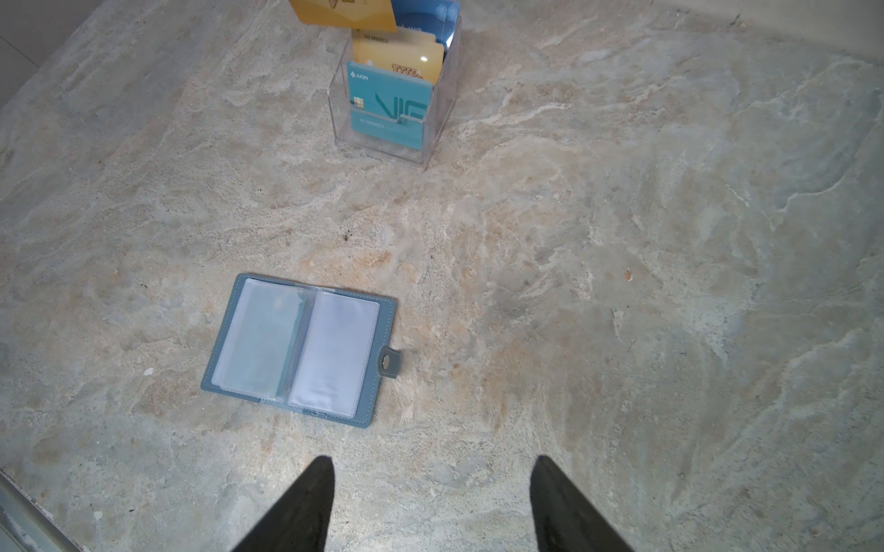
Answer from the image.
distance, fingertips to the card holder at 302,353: 20.9cm.
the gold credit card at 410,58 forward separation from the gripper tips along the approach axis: 29.4cm.
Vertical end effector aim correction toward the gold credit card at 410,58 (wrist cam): Up.
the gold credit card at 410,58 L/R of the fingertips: Left.
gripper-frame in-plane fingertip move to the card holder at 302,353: 10.6cm to the left / 7.7cm down.
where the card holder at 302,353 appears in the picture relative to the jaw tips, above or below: Above.
